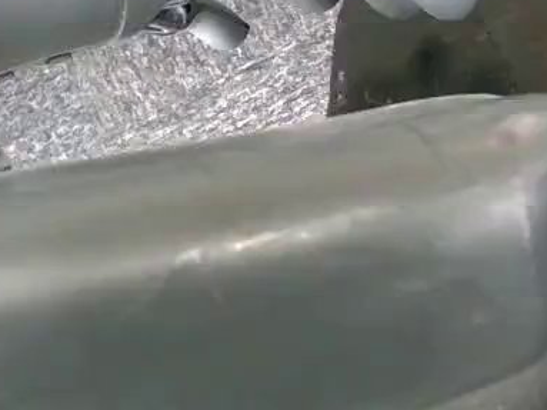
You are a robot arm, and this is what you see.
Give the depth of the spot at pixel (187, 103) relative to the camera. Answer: 771 mm
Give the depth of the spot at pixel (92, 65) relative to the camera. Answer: 797 mm
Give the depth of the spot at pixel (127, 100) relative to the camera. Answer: 793 mm
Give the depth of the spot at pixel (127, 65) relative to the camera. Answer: 783 mm
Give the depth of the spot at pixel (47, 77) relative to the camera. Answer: 818 mm
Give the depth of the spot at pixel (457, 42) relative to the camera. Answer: 156 mm
